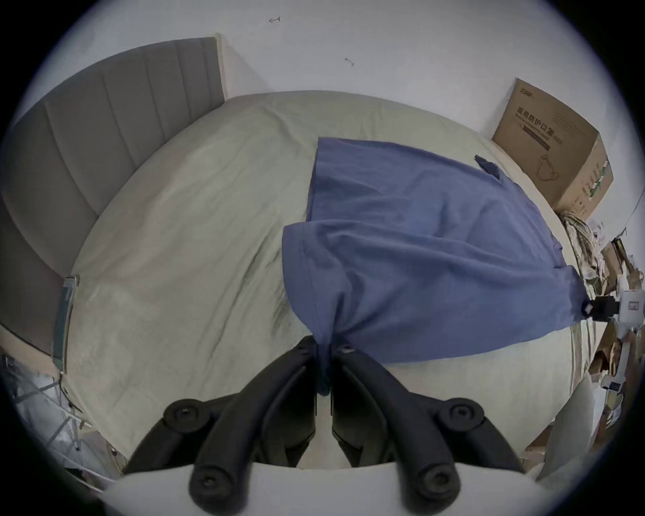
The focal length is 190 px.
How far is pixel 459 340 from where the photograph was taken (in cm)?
14.1

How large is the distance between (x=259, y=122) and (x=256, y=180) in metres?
0.272

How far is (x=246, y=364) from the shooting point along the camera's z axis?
0.125 metres

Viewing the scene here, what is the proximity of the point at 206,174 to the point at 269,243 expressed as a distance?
190 millimetres

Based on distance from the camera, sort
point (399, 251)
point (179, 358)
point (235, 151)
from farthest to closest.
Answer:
point (235, 151), point (399, 251), point (179, 358)

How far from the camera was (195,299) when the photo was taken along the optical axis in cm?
14.8

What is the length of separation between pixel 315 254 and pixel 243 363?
0.366 ft

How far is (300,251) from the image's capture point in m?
0.175

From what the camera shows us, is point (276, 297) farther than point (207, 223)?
No

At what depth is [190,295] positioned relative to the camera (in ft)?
0.491

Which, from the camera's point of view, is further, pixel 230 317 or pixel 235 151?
pixel 235 151

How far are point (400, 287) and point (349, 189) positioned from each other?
14.2cm

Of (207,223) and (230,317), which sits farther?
(207,223)

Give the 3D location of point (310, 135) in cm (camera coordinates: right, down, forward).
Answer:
(-2.3, -24.4, 32.7)

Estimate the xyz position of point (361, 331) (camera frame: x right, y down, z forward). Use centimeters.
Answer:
(3.1, 5.8, 14.3)

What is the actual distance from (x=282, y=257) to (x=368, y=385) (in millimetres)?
135

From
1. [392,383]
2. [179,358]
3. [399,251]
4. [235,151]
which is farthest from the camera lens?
[235,151]

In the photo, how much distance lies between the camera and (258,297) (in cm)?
15.5

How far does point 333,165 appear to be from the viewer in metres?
0.262

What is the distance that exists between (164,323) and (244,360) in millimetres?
89

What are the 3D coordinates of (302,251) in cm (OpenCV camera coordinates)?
(-1.9, -0.7, 17.5)

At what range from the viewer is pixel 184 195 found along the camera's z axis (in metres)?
0.224

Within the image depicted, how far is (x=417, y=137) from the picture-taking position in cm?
38.6
